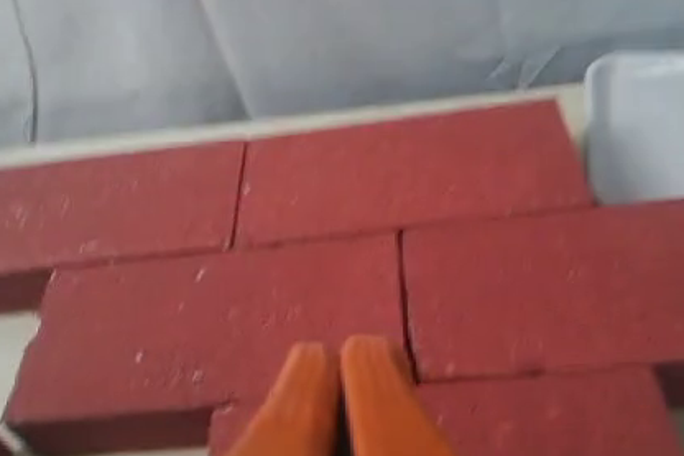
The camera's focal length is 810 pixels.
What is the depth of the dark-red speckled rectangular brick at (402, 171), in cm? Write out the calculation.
True size ≈ 23.7 cm
Edge pixels: (243, 190), (576, 152)
Size in the image = √((576 − 243)² + (190 − 152)²) = 335 px
Depth = focal length × true size ÷ size in the image = 810 × 23.7 ÷ 335 = 57.3 cm
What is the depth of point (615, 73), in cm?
69.1
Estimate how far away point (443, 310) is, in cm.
47.8
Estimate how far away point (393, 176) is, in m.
0.572
